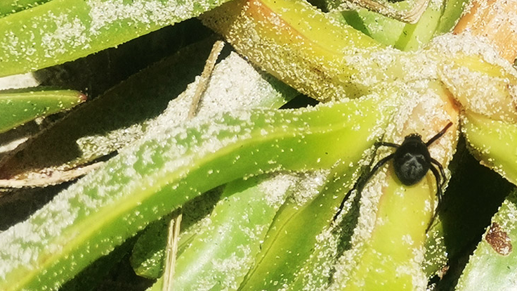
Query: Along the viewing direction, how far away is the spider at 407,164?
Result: 16.5 centimetres.
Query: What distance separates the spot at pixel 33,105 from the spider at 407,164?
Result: 7.3 centimetres.
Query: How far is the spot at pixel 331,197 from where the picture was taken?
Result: 17.7 centimetres.
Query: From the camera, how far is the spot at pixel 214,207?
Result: 18.0 centimetres.
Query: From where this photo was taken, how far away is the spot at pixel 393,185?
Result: 17.3 centimetres.
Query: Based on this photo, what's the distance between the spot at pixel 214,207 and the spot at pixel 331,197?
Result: 2.4 centimetres.
